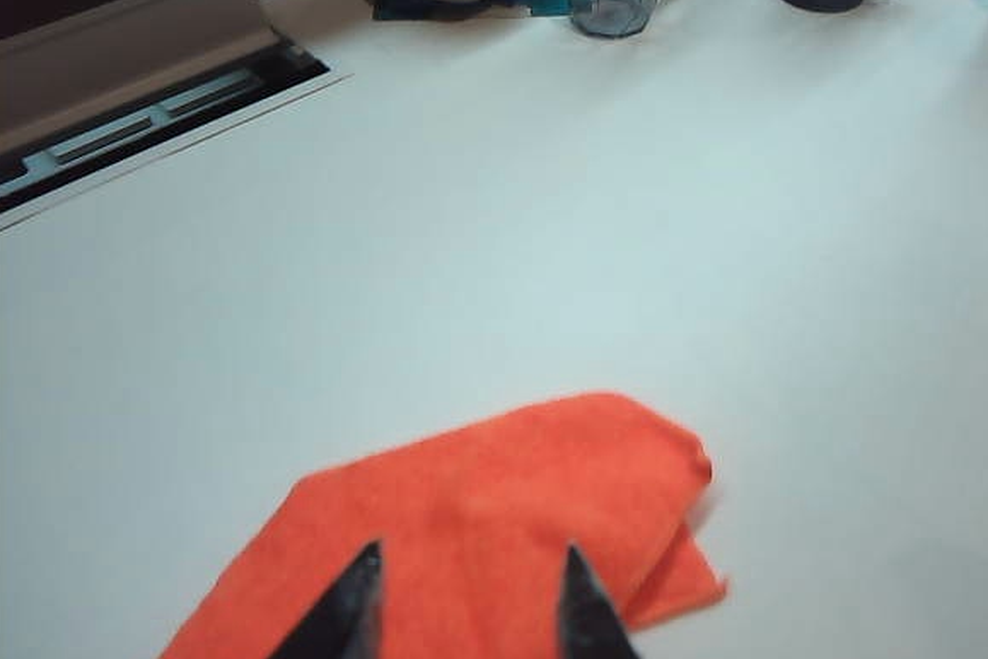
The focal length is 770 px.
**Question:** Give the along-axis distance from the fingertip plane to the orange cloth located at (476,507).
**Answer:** 161 millimeters ahead.

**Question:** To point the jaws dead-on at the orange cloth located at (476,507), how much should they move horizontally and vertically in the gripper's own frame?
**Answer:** The gripper should go 20 millimeters left and 157 millimeters down.

